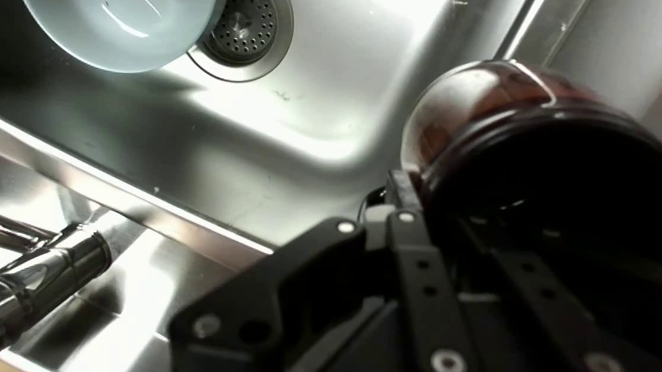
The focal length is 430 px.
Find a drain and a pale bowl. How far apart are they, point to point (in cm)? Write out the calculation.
Drain: at (244, 24), depth: about 42.2 cm
Pale bowl: at (120, 11), depth: about 42.9 cm
Offset in the image plane: about 12.5 cm
Depth offset = 42.9 - 42.2 = 0.7 cm
Total distance = sqrt(offset in the image plane^2 + depth offset^2) = sqrt(12.5^2 + 0.7^2) = 12.5 cm
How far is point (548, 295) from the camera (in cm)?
8.9
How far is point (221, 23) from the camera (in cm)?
42.5
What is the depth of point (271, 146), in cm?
44.8
